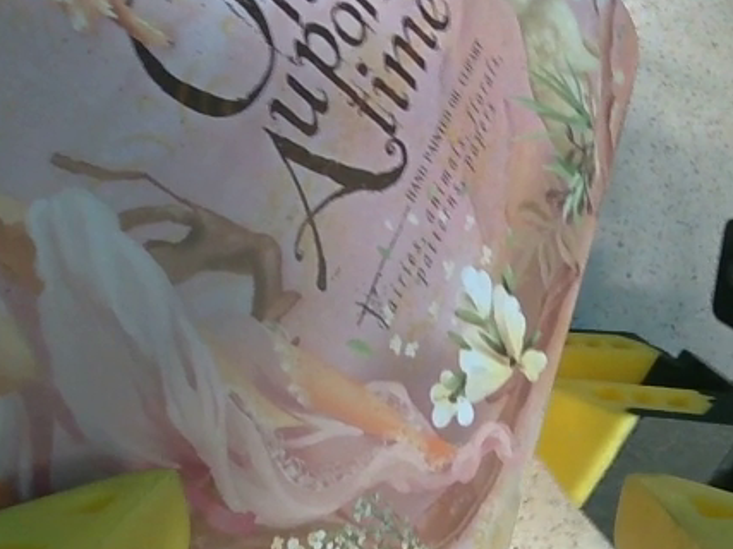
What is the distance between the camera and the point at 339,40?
0.131m

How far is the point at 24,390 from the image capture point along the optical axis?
9.2 cm

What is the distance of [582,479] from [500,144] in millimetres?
109

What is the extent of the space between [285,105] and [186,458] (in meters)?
0.064

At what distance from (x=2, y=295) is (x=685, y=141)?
0.410 metres

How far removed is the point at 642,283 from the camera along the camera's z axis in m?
0.355

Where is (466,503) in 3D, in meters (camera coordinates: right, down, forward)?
(0.022, 0.049, 0.144)

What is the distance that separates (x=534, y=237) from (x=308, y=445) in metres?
0.080

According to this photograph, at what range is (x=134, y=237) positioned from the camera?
0.103 m

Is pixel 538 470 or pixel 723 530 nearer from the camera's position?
pixel 723 530

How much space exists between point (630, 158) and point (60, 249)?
1.089 feet

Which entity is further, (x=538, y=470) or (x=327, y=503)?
(x=538, y=470)

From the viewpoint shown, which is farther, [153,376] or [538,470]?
[538,470]

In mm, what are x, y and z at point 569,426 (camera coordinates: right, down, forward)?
(63, 47, 207)

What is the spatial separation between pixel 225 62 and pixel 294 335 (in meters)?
0.049

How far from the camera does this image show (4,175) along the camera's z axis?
9.2 cm

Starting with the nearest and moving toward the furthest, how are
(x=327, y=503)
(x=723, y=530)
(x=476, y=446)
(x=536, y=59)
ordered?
(x=723, y=530)
(x=327, y=503)
(x=476, y=446)
(x=536, y=59)

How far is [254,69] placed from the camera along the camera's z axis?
0.119m

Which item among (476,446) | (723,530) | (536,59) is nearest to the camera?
(723,530)

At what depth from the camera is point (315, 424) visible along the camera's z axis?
0.399 ft

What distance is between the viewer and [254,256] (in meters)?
0.117

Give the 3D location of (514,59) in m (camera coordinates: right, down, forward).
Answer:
(0.037, -0.054, 0.165)

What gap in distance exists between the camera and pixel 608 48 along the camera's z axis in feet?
0.625
